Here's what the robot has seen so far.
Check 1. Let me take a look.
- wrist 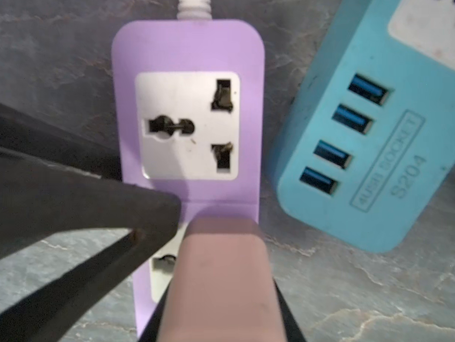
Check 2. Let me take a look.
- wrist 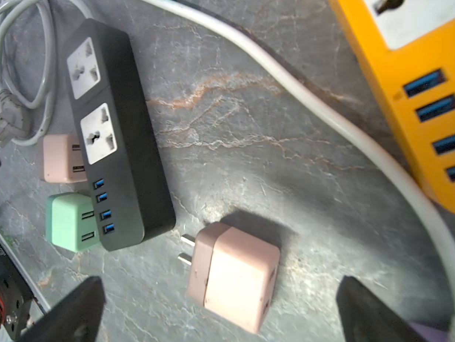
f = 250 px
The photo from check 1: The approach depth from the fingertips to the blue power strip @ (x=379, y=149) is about 10 millimetres.
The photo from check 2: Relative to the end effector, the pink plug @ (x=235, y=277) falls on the right.
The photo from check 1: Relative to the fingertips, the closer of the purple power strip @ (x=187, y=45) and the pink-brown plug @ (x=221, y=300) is the pink-brown plug.
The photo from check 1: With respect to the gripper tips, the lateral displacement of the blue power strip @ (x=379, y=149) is 53 millimetres to the right.
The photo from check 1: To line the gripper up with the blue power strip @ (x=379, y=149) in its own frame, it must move 51 millimetres up.
